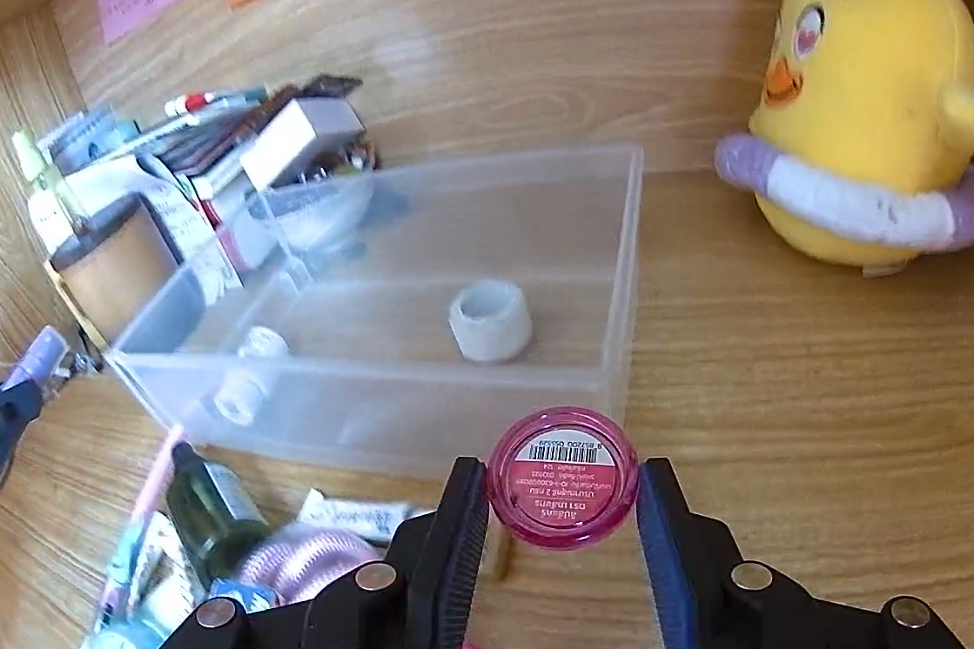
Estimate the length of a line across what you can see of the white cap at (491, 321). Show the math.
Physical size ≈ 3.8 cm
Edge pixels: (454, 336), (528, 307)
Size in the image = √((528 − 454)² + (336 − 307)²) = 79 px
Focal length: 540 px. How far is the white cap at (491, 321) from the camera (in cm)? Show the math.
Depth = focal length × physical size / size in the image = 540 × 3.8 / 79 = 26.0 cm
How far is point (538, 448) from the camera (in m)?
0.12
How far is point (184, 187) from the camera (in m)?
0.32
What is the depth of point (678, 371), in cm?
24.3
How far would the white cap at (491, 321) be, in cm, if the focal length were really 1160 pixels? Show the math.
Depth = focal length × physical size / size in the image = 1160 × 3.8 / 79 = 55.8 cm
